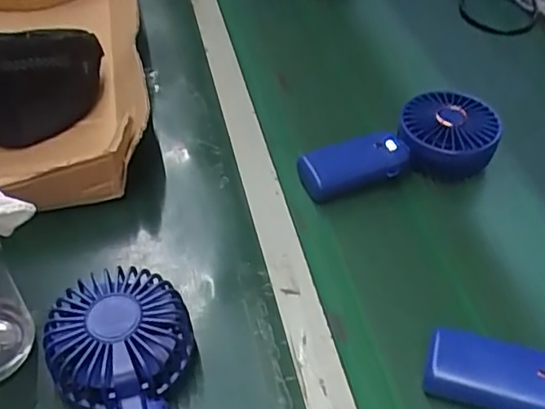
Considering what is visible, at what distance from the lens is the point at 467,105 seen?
0.54m

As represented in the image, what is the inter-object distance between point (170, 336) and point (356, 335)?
0.888 ft

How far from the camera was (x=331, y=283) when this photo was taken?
54.4 cm

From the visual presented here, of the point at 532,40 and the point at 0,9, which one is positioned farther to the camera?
the point at 532,40

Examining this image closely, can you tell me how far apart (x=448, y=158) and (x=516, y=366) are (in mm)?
202

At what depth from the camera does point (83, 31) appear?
1.635ft

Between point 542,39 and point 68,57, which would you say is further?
point 542,39

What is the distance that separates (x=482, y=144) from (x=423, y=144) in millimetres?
59

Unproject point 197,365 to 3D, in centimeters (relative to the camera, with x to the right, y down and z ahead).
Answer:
(-4.7, 10.1, 37.4)

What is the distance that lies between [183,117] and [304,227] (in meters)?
0.15

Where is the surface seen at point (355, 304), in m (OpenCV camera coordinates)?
(0.078, 0.094, 0.558)

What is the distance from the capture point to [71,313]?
1.138 ft

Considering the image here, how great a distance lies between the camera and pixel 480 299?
0.57m

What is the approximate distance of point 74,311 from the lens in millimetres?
348

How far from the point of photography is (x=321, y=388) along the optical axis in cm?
37.4

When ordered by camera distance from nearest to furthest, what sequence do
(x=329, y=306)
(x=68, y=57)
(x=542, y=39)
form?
1. (x=68, y=57)
2. (x=329, y=306)
3. (x=542, y=39)

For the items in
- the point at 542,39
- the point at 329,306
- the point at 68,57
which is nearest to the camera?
the point at 68,57

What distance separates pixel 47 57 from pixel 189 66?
0.860 feet

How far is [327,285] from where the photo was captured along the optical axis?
21.42 inches

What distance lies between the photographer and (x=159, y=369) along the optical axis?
1.120 feet

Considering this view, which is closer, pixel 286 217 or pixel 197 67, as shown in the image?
pixel 286 217

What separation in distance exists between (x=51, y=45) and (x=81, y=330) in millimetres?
256

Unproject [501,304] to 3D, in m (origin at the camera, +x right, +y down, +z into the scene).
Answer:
(0.223, 0.097, 0.576)
